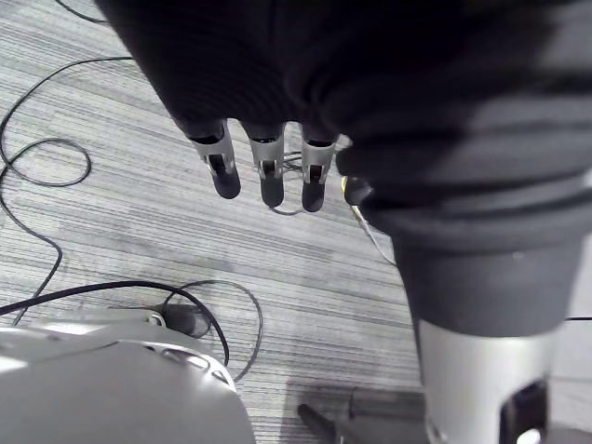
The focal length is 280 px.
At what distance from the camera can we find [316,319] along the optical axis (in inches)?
24.10

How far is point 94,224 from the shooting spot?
52.5 cm

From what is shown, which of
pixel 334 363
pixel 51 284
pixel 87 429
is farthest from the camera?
pixel 334 363

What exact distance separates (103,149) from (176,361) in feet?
1.785

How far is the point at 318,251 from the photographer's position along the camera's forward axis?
0.654 meters

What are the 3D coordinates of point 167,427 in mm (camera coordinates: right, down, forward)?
(-57, 92, 126)

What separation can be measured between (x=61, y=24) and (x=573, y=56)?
0.845m

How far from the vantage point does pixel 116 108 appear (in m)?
0.588

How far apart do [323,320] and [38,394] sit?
21.65 inches

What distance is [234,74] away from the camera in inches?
2.47

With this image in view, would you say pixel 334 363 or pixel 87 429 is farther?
pixel 334 363

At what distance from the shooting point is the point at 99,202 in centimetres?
53.6

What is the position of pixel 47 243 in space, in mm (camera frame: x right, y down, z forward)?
(-423, 37, 497)

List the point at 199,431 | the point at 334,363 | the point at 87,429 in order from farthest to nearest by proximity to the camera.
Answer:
the point at 334,363
the point at 199,431
the point at 87,429

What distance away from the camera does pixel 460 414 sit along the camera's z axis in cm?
6.4

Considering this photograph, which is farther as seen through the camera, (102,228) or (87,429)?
(102,228)

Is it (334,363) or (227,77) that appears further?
(334,363)

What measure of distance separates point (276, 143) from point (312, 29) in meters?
0.087

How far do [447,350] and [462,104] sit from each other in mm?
52

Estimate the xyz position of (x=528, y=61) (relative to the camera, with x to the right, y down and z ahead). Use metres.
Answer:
(0.032, -0.022, 0.039)

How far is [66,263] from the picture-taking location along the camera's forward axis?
49.9 centimetres

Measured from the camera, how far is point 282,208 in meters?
0.654

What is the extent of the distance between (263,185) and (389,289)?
0.602 metres
